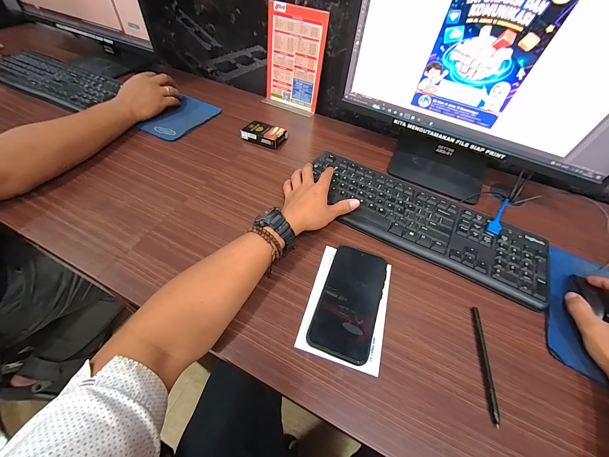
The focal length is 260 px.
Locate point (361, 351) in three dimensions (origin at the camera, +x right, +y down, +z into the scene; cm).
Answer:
(7.1, 15.3, 31.7)

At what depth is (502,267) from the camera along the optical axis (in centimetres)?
39.9

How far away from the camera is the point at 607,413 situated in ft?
0.978

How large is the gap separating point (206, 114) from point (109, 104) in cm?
19.6

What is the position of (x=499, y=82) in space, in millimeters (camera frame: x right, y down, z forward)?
(318, -236, 417)

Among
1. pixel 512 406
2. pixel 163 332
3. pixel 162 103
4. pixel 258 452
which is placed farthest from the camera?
pixel 162 103

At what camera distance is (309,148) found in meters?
0.611

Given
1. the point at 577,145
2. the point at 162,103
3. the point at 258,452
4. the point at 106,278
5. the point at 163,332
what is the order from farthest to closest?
the point at 162,103 > the point at 258,452 > the point at 577,145 > the point at 106,278 > the point at 163,332

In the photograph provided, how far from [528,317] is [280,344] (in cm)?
36.1

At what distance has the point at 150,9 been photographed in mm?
733

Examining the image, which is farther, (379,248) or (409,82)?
(409,82)

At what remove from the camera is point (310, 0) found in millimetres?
552

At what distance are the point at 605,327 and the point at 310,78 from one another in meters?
0.698

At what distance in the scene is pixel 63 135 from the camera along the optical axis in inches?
17.99

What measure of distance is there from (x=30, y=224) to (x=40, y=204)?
0.131 feet

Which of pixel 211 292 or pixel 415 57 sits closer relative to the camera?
pixel 211 292

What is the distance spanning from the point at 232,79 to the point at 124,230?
1.901 feet

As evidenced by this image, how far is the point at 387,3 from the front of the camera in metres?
0.422

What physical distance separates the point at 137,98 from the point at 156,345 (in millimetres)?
557

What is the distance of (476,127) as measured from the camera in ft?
1.550

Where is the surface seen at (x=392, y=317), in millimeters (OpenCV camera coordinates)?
(123, 125, 357)

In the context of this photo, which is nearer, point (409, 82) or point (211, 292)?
point (211, 292)

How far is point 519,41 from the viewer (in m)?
0.376
